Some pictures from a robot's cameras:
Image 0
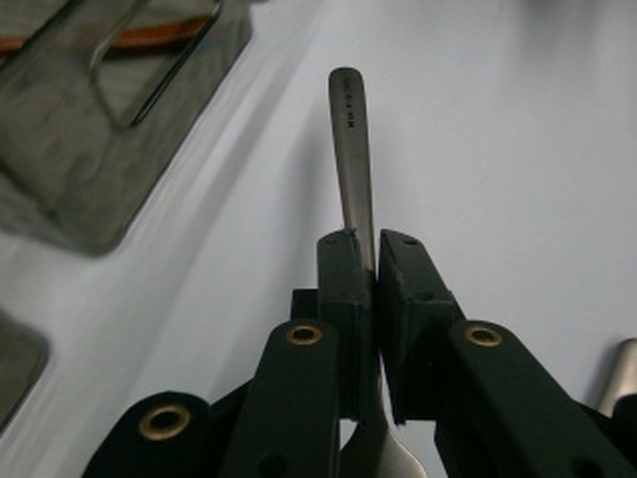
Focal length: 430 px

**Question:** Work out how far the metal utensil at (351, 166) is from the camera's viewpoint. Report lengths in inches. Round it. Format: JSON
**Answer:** {"value_in": 5}

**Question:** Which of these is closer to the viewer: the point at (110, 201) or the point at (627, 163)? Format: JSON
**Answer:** {"value": "point at (110, 201)"}

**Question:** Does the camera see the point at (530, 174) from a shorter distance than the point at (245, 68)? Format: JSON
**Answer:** {"value": true}

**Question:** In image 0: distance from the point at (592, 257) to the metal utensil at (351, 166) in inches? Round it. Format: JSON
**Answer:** {"value_in": 4}

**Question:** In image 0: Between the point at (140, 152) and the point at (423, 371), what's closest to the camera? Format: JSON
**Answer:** {"value": "point at (423, 371)"}

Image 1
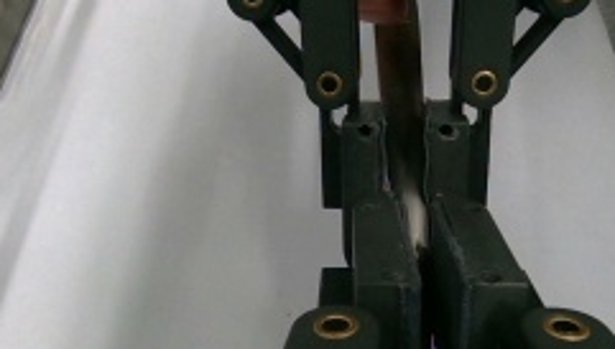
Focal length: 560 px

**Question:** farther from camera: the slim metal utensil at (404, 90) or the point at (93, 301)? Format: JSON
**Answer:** {"value": "point at (93, 301)"}

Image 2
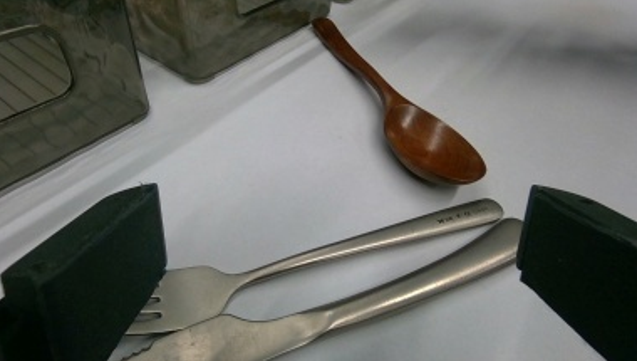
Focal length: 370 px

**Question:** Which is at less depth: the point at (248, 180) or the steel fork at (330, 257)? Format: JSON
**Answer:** {"value": "steel fork at (330, 257)"}

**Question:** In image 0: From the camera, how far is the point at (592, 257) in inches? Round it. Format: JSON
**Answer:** {"value_in": 6}

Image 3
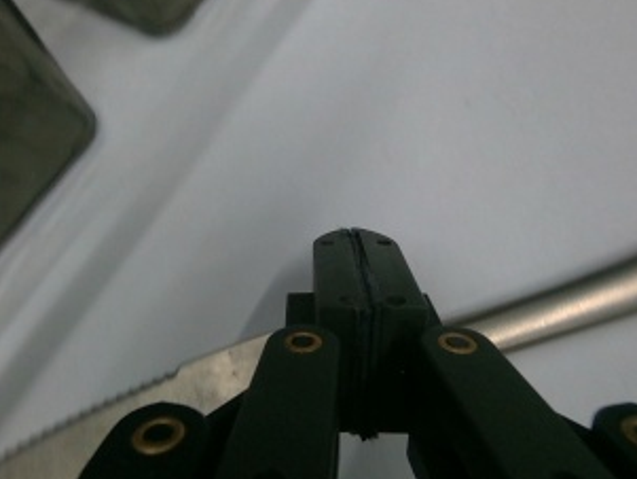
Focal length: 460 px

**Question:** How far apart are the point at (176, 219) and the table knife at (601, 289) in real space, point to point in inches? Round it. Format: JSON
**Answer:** {"value_in": 4}

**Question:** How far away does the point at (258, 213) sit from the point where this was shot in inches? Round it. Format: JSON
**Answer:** {"value_in": 5}

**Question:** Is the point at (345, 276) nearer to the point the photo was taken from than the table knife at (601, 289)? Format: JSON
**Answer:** {"value": true}

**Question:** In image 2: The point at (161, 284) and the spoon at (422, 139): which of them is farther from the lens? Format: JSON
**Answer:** {"value": "spoon at (422, 139)"}

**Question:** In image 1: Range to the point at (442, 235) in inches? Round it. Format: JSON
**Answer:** {"value_in": 3}

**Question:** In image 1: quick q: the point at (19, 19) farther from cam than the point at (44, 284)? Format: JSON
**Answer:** {"value": true}

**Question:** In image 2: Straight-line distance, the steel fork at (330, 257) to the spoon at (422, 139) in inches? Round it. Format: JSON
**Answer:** {"value_in": 3}

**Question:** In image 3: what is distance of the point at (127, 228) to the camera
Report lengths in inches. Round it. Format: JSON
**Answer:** {"value_in": 5}

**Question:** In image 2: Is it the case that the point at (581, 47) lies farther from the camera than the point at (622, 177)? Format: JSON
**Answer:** {"value": true}

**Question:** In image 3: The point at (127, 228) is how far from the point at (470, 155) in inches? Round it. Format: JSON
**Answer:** {"value_in": 4}

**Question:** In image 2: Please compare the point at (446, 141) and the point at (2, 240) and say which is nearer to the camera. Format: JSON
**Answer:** {"value": "point at (2, 240)"}

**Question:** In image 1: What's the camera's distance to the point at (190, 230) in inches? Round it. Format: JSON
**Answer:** {"value_in": 8}

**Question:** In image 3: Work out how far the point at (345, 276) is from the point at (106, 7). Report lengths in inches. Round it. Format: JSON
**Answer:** {"value_in": 5}

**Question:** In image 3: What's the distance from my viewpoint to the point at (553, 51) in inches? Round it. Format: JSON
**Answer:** {"value_in": 5}

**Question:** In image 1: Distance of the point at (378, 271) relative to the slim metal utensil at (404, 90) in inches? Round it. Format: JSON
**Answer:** {"value_in": 2}

